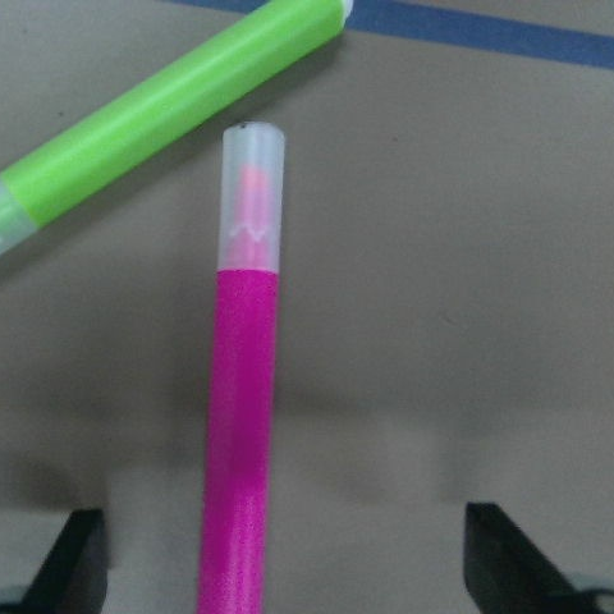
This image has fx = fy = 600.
how much to move the arm left or right and up or down so it lines up with the pink pen near (x=241, y=424)
(Unit: millimeters) 11 to the left / 31 up
Give me the range from the camera to the pink pen near (x=241, y=424). (Unit: millimeters) Leave out the unit. 143
